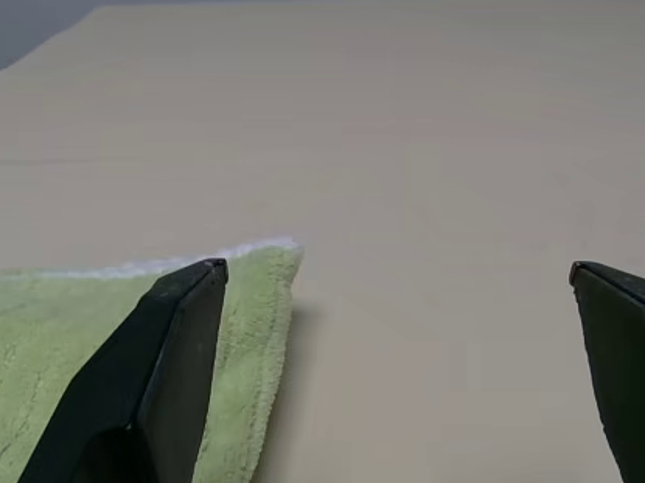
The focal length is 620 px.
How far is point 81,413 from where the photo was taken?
0.250 feet

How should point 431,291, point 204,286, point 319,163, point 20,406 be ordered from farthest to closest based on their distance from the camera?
point 319,163
point 431,291
point 20,406
point 204,286

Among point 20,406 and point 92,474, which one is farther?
point 20,406

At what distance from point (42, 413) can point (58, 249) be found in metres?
0.143

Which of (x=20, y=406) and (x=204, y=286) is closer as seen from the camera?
(x=204, y=286)

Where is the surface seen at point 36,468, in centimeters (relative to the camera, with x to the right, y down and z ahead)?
(-3.2, 2.5, 6.9)

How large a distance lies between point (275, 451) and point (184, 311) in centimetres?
14.0

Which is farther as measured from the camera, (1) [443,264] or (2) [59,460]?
(1) [443,264]

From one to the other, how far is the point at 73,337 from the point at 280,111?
276 mm

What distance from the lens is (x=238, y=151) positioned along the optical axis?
41.2 cm

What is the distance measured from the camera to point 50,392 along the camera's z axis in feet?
0.694

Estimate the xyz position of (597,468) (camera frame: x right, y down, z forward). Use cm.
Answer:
(9.4, 7.8, 20.8)

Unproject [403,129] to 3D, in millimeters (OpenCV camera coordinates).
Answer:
(57, -79, 428)

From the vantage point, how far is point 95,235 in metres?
0.336

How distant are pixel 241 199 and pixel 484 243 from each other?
0.140 meters

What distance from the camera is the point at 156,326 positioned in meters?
0.090

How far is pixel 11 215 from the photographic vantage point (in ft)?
1.190

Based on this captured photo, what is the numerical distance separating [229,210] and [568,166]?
0.209 metres

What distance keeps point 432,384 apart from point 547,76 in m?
0.349

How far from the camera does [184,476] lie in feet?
0.306

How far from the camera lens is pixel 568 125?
1.375 ft

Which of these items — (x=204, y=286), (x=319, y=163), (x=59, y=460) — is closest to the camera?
(x=59, y=460)

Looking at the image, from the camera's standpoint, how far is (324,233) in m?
0.327
